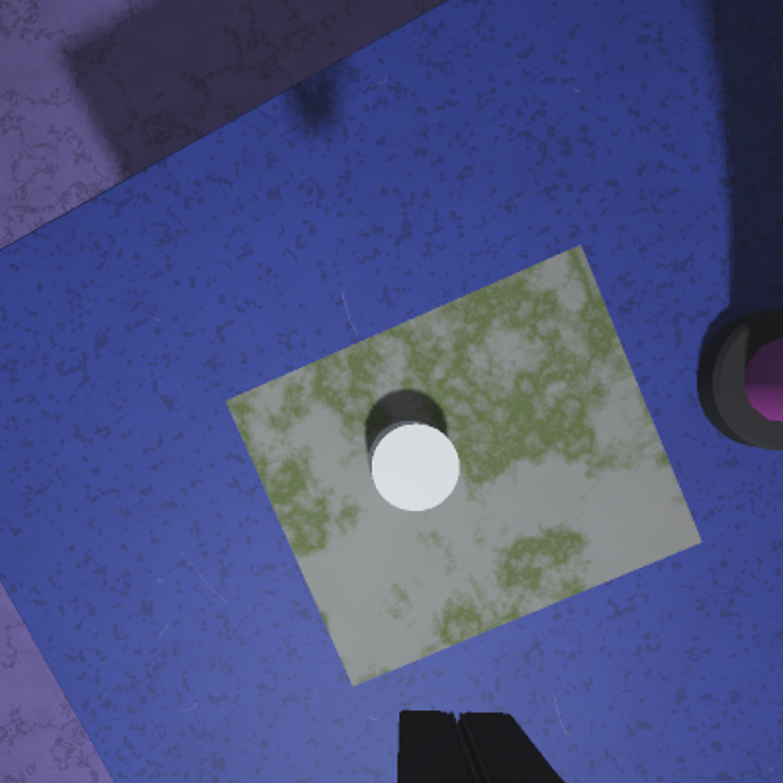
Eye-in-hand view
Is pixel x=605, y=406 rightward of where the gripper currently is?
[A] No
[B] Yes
B
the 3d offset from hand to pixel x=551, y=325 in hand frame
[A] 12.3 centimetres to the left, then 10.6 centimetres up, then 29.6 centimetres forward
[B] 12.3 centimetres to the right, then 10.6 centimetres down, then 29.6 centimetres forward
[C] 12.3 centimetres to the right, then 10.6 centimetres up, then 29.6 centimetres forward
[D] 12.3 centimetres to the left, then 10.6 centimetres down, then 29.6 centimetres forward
C
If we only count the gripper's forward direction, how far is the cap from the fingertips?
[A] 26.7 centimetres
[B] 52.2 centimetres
A
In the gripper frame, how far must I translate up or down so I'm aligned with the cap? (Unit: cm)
1.7 centimetres up
